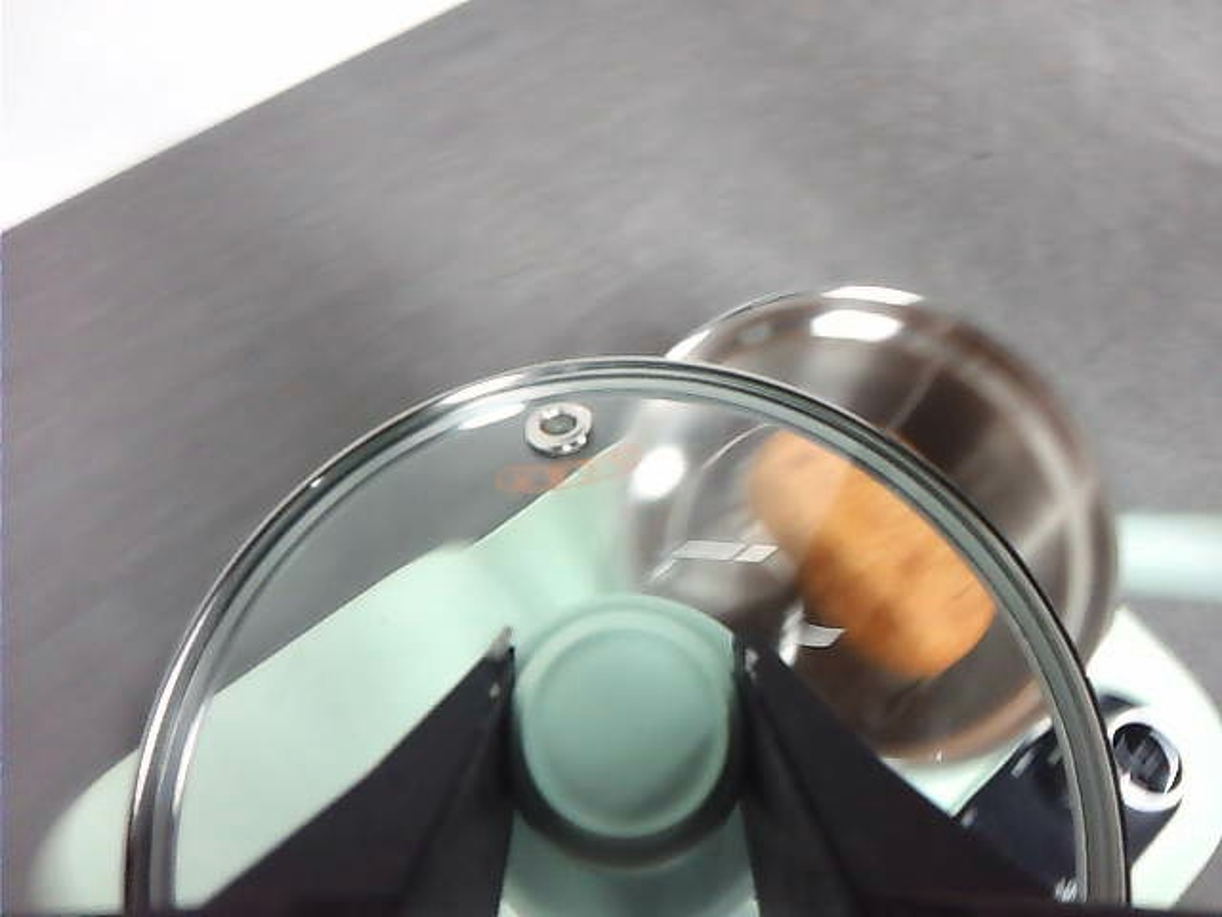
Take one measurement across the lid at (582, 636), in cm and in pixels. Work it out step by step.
Physical size: about 14.9 cm
Opposite edges: (185, 640), (1062, 632)
Size in pixels = sqrt((1062 - 185)^2 + (640 - 632)^2) = 877 px
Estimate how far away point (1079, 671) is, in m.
0.146
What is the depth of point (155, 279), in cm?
45.3
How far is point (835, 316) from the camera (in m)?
0.299
